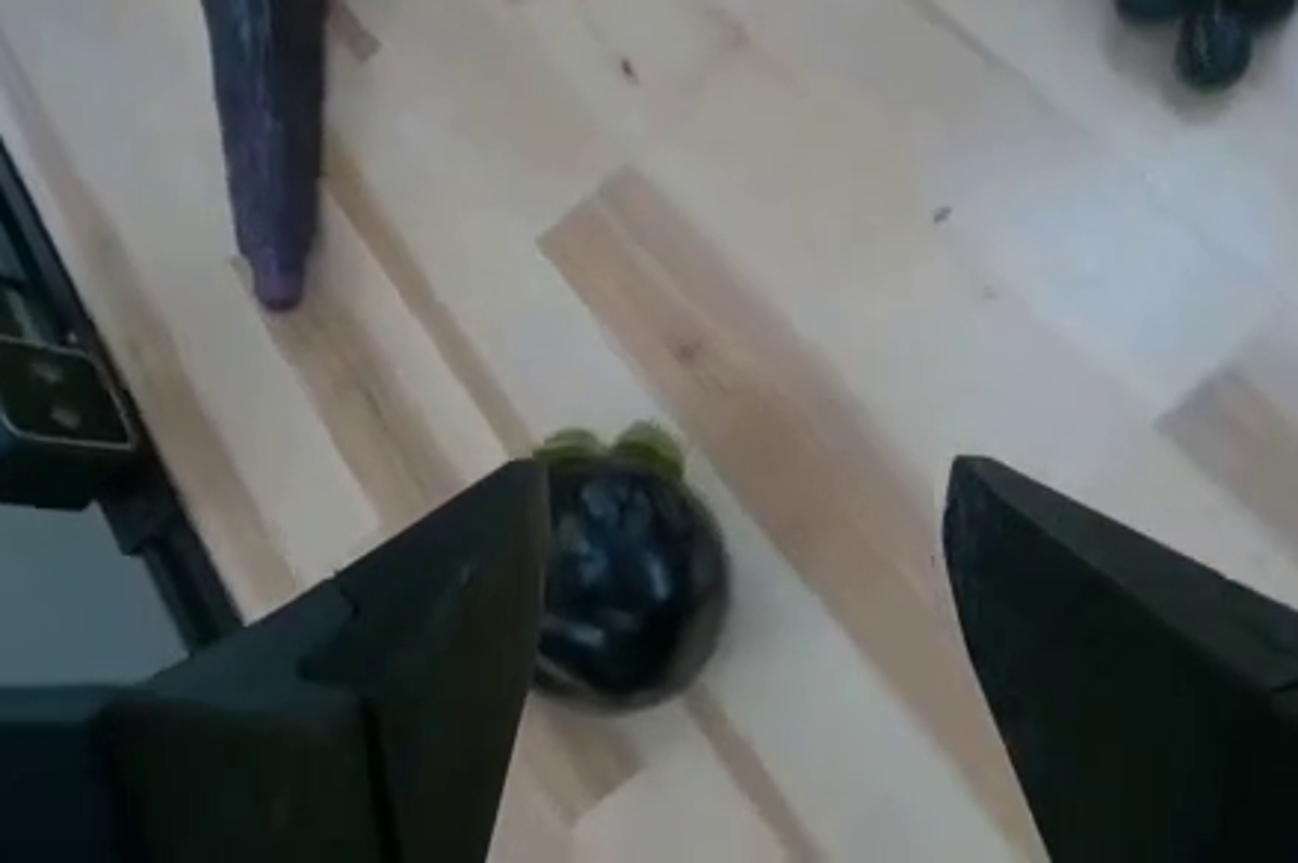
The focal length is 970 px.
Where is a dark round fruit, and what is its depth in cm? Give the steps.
Position in the image: (640, 563)
Edge pixels: (628, 706), (642, 461)
Apparent span = sqrt((642 - 628)**2 + (706 - 461)**2) = 245 px
True span ~ 5.4 cm
Distance = focal length * true span / apparent span = 970 * 5.4 / 245 = 21.4 cm
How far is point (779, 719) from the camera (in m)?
0.24
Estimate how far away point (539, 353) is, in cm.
28.6
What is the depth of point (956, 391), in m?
0.25
